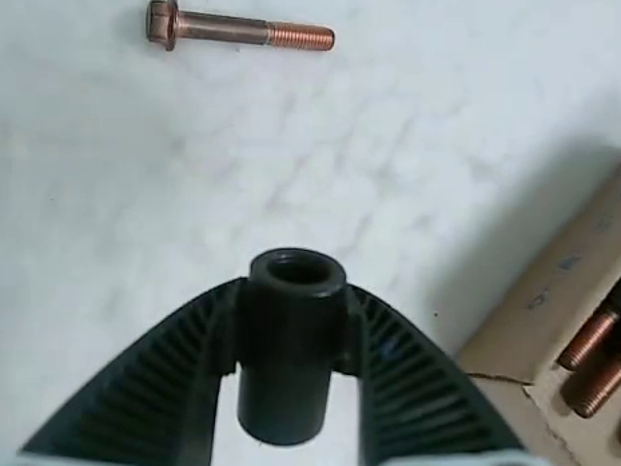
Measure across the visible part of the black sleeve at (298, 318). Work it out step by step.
Real size: about 4.2 cm
Edges: (298, 249), (298, 443)
Size in pixels = 443 - 249 = 194 px
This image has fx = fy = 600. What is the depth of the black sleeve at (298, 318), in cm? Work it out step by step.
Depth = focal length * real size / size in pixels = 600 * 4.2 / 194 = 13.0 cm
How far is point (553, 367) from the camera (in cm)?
25.0
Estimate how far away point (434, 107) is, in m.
0.262
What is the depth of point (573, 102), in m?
0.288
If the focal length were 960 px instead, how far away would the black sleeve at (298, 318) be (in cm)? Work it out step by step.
Depth = focal length * real size / size in pixels = 960 * 4.2 / 194 = 20.8 cm
